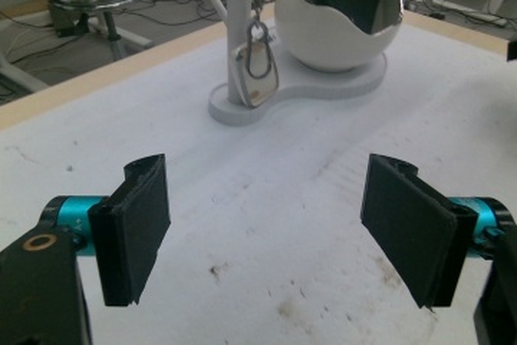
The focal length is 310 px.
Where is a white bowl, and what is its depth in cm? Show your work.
Position in the image: (333, 46)
Opposite edges: (279, 35), (395, 35)
Apparent size = 395 - 279 = 116 px
True size: about 11.7 cm
Depth = focal length * true size / apparent size = 310 * 11.7 / 116 = 31.3 cm
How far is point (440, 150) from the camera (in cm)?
29.1
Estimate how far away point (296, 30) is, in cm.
31.5
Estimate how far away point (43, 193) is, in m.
0.24
